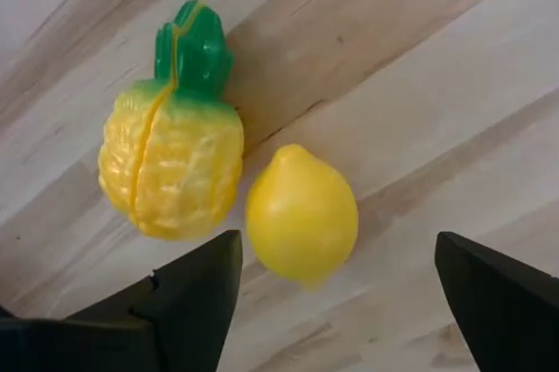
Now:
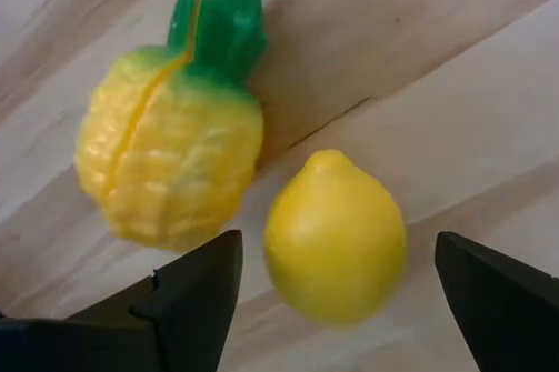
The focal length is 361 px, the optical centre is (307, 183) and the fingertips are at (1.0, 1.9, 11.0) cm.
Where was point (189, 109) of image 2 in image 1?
[183, 125]
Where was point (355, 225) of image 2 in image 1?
[314, 203]
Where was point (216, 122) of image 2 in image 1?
[205, 131]
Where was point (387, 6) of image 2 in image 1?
[330, 27]
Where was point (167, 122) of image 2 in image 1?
[169, 138]
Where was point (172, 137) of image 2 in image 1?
[175, 148]
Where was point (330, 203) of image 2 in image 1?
[294, 187]
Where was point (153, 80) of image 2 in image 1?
[152, 107]
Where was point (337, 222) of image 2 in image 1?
[300, 201]
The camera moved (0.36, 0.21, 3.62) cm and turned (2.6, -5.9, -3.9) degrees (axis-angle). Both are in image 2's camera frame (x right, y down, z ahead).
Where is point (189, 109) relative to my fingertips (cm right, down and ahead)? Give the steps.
Match in image 1: (183, 125)
Lens distortion: small
Corrected for the turn = (183, 125) rotated by (-2.6, 5.9, 3.9) degrees = (227, 136)
Disparity in x = 227 − 189 = 38 px
Pixels from centre = 227 − 307 = -80 px
Depth = (focal length × move right − pixels from centre × move ahead) / disparity = (361 × 0.36 − (-80) × 3.62) / 38 = (129.96 − (-289.6)) / 38 = 419.56 / 38 = 11.0 cm
Right of the camera = (x − centre x) × depth / focal length = (189 − 307) × 11.0 / 361 = -3.6 cm
Down from the camera = (y − centre y) × depth / focal length = (109 − 183) × 11.0 / 361 = -2.3 cm
Offset = (right, down, depth) − fingertips = (-3.6, -2.3, 11.0) − (1.0, 1.9, 11.0) = (-4.6, -4.2, 0.0) cm
Between the fingers? no
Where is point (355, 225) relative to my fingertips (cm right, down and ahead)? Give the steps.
Match in image 1: (314, 203)
Lens distortion: small
Corrected for the turn = (314, 203) rotated by (-2.6, 5.9, 3.9) degrees = (350, 221)
Disparity in x = 350 − 355 = -5 px, too small to triangulate
Estimated depth ≈ 11.4 cm
Right of the camera = (x − centre x) × depth / focal length = (355 − 307) × 11.4 / 361 = 1.5 cm
Down from the camera = (y − centre y) × depth / focal length = (225 − 183) × 11.4 / 361 = 1.3 cm
Offset = (right, down, depth) − fingertips = (1.5, 1.3, 11.4) − (1.0, 1.9, 11.0) = (0.5, -0.6, 0.4) cm
Between the fingers? maybe
